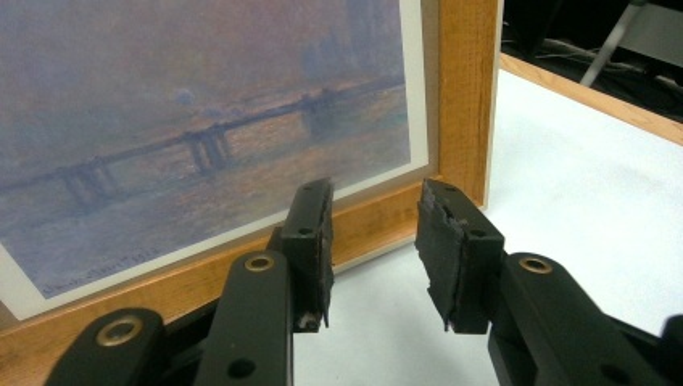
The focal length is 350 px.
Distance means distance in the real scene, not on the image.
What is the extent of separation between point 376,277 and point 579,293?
0.118 meters

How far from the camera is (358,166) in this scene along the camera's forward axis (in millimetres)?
166

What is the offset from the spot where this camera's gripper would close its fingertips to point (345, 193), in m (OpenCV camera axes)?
(-0.007, -0.006, 0.056)

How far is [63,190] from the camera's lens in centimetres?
12.5

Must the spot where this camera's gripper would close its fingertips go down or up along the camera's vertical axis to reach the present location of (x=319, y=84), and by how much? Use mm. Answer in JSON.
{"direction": "up", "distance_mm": 51}

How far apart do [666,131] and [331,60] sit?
0.325 metres

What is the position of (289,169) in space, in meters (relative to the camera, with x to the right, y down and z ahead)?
(-0.022, -0.010, 0.152)

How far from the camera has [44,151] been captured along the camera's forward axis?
0.387 feet

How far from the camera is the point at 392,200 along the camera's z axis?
0.177 meters

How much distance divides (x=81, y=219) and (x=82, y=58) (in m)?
0.058

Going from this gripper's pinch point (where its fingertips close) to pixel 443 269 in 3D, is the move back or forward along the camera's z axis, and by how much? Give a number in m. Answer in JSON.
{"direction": "back", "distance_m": 0.024}

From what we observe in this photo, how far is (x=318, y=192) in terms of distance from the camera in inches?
4.15

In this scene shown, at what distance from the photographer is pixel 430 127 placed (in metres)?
0.171

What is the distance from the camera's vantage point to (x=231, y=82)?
0.432ft

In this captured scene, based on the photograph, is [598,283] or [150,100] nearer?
[150,100]

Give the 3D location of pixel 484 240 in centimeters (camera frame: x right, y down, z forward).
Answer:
(3.1, 1.0, 7.6)

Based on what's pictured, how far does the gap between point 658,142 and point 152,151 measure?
0.338 m

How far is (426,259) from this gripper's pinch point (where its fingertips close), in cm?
2.3

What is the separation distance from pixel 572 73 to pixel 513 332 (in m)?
1.844

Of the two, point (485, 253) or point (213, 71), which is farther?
point (213, 71)

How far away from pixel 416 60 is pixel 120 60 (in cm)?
11.5

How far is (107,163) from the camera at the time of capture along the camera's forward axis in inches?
4.98

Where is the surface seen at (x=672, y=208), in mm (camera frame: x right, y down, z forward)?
(207, 10, 217)

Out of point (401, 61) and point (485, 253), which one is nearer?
point (485, 253)

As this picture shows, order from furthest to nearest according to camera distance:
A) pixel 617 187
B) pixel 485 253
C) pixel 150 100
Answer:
pixel 617 187 > pixel 150 100 > pixel 485 253

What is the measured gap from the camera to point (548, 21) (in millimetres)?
1373

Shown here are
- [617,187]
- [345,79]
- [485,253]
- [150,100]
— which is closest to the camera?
[485,253]
